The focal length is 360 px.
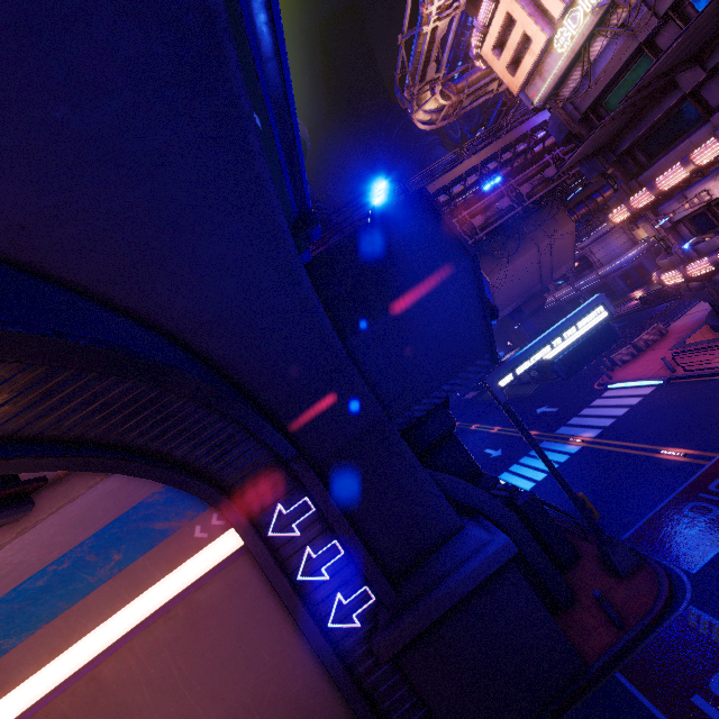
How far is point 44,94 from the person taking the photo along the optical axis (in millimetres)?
2219

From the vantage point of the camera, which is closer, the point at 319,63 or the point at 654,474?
the point at 654,474

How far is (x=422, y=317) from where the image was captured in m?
11.2

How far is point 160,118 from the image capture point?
9.36 feet

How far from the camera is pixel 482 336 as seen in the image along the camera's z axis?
1292 centimetres

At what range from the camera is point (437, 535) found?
10062 mm

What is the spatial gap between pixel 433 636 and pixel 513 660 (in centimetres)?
219

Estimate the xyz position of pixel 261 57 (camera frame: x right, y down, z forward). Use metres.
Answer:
(-1.03, -3.16, 3.76)

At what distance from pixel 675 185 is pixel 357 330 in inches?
739

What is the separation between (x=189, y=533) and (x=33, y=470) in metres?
5.51

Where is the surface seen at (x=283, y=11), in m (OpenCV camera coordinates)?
(-12.73, -58.36, 60.34)

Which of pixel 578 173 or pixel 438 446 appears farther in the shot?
pixel 578 173

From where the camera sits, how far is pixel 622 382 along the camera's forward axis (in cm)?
2348

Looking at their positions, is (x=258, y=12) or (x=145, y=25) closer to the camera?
(x=145, y=25)

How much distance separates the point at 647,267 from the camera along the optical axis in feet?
145

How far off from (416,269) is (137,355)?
8238 millimetres

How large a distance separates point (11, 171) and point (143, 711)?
1282cm

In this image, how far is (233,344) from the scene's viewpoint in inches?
281

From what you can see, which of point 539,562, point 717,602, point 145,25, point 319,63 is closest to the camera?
point 145,25

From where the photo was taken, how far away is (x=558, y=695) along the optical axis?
9.23 m

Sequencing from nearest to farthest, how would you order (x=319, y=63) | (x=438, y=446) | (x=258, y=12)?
(x=258, y=12), (x=438, y=446), (x=319, y=63)

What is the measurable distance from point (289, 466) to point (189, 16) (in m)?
9.26

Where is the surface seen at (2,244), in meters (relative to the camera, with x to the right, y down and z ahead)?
(-2.96, -0.95, 2.98)
